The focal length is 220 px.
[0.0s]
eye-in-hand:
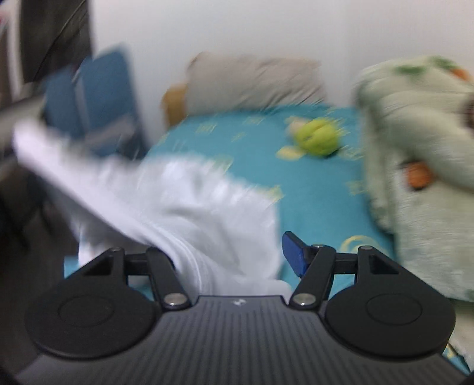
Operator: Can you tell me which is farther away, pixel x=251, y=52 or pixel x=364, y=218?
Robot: pixel x=251, y=52
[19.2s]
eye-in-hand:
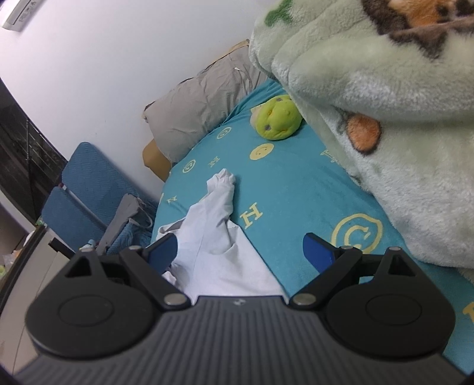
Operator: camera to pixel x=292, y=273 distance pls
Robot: 26.6 centimeters
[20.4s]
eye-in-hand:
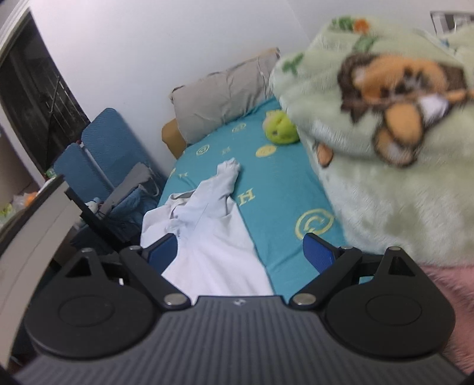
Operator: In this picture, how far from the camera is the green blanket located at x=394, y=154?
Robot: 15.5 centimeters
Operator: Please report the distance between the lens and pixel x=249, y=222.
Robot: 46.6 centimeters
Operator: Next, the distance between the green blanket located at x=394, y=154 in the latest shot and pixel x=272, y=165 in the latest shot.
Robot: 46.2 centimeters
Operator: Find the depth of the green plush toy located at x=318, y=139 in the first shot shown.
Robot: 57.9 centimeters
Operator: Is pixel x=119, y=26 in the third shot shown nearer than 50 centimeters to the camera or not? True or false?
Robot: false
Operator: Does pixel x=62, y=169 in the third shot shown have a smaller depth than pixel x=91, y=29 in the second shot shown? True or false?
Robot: false
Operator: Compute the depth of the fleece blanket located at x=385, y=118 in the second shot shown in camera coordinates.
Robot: 13.1 centimeters
